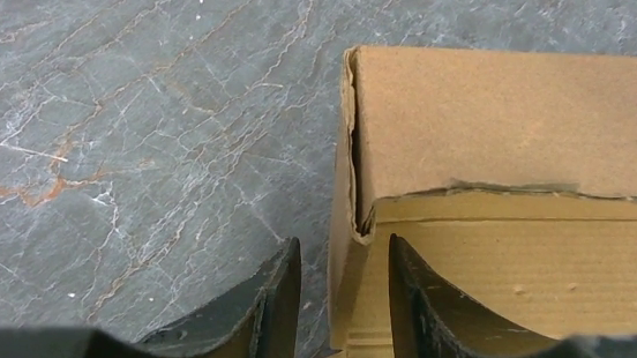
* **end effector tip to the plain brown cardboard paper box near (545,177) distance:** 7 centimetres
